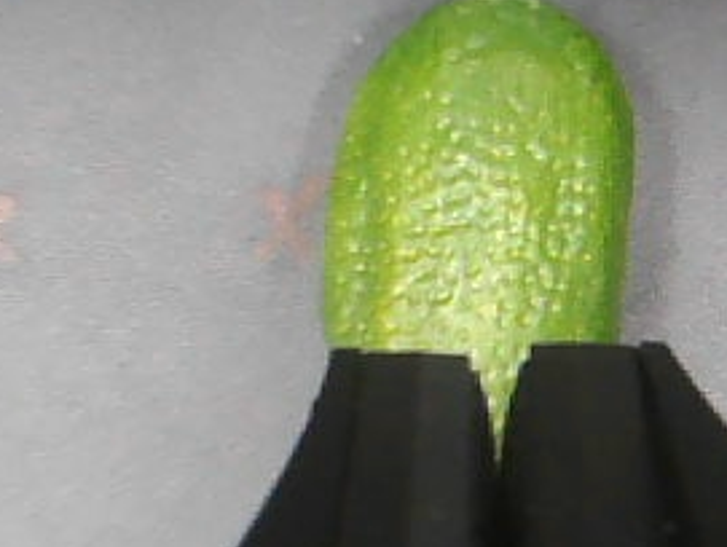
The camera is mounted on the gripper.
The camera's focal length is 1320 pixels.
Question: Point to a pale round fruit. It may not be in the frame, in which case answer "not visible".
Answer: not visible

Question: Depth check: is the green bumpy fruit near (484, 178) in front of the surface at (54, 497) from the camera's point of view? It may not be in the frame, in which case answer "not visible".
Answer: Yes.

